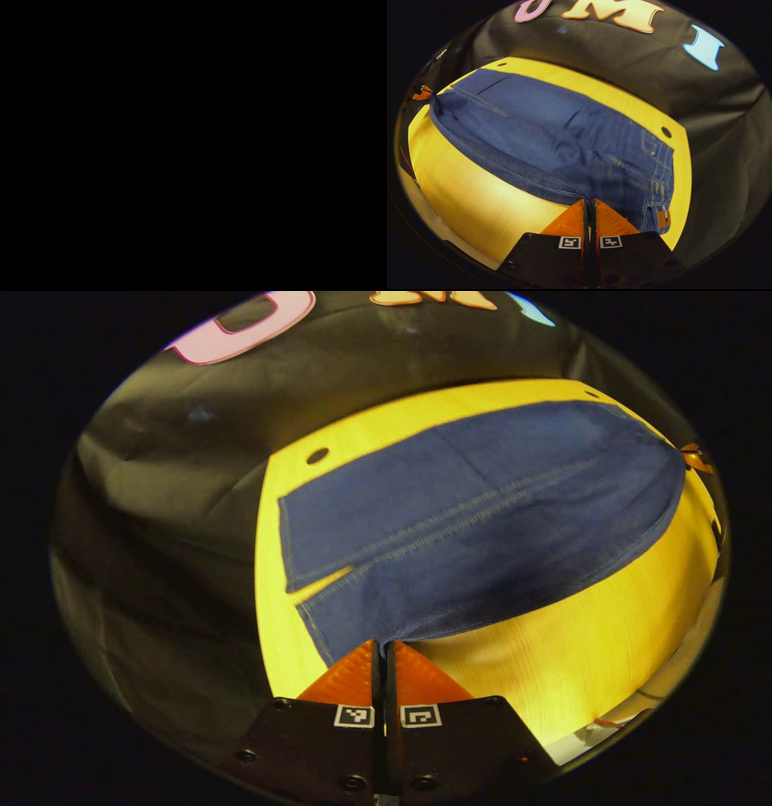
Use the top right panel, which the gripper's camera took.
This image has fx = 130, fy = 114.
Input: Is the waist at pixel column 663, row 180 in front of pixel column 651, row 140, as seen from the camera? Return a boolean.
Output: true
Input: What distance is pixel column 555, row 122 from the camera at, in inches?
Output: about 11.5 in
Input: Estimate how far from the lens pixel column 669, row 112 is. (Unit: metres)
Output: about 0.426 m
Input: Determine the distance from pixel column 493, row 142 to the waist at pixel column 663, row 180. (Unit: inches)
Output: about 16.7 in
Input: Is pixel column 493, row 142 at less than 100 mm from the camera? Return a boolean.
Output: false
